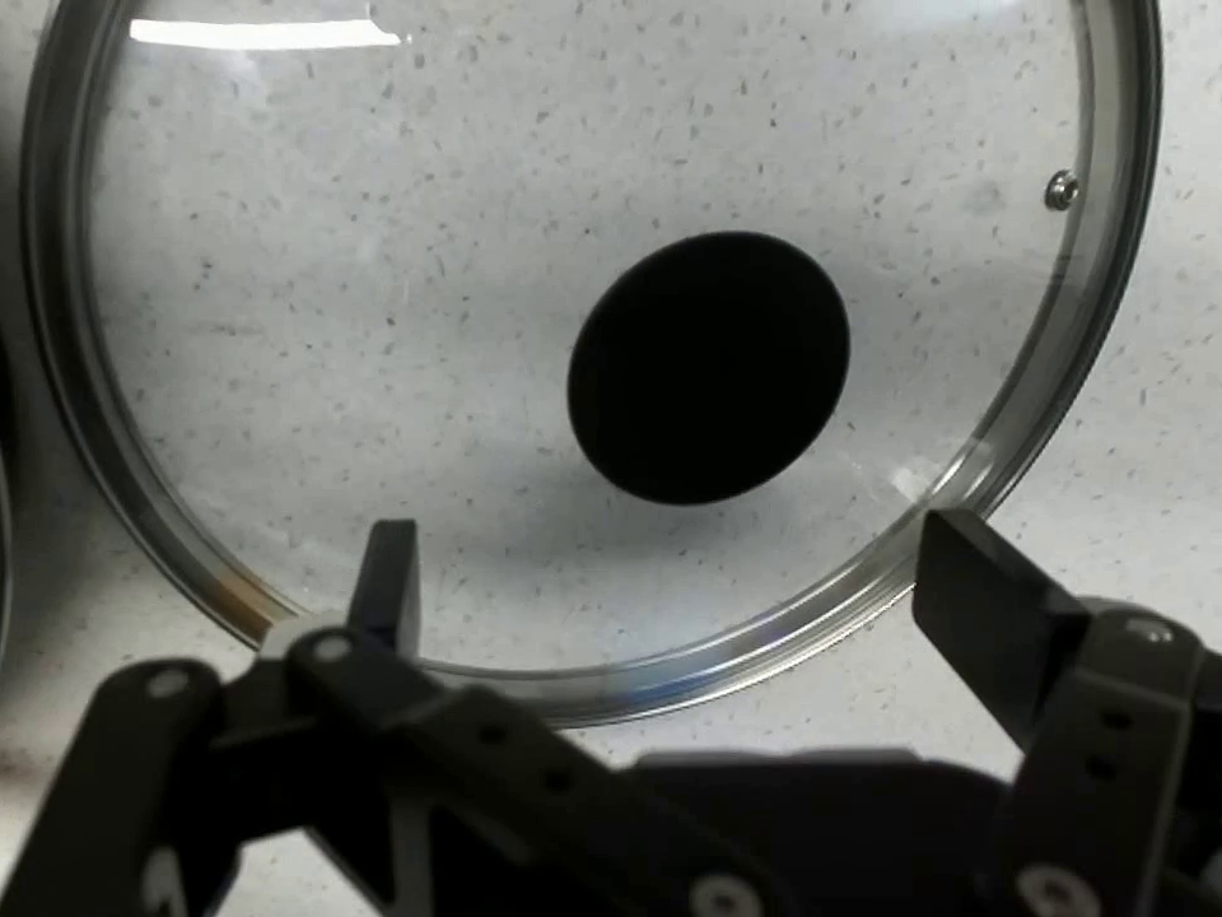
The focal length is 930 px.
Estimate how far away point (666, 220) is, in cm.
24.0
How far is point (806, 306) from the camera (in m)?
0.18
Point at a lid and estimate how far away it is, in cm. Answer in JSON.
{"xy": [736, 263], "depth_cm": 17.4}
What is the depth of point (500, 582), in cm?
28.2
